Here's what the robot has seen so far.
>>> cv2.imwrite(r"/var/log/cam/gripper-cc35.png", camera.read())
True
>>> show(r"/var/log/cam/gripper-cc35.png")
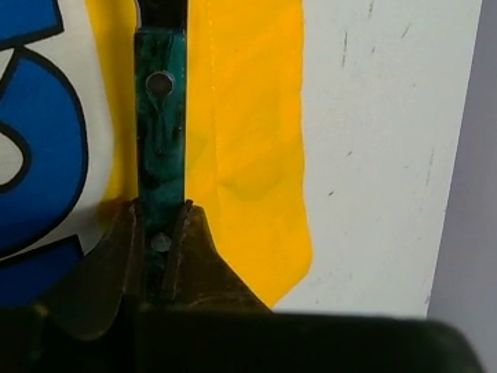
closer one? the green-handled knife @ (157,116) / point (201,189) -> The green-handled knife @ (157,116)
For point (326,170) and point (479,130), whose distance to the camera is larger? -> Point (479,130)
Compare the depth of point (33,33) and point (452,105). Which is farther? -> Point (452,105)
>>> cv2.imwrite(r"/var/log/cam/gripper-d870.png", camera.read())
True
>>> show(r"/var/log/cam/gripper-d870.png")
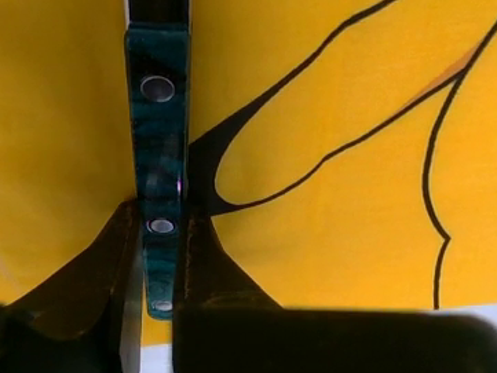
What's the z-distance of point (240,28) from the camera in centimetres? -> Approximately 10.4 cm
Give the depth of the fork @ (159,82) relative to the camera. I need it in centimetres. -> Approximately 9.9 cm
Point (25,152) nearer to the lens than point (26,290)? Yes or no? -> Yes
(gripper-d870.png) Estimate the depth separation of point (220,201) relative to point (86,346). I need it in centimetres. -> Approximately 8.1 cm
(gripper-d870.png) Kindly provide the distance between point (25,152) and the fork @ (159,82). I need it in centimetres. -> Approximately 4.2 cm
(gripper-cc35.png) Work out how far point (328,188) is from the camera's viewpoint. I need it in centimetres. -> Approximately 25.7 cm
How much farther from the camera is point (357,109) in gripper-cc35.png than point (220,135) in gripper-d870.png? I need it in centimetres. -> 13.2 cm
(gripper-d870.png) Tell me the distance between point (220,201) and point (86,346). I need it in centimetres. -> Approximately 8.3 cm
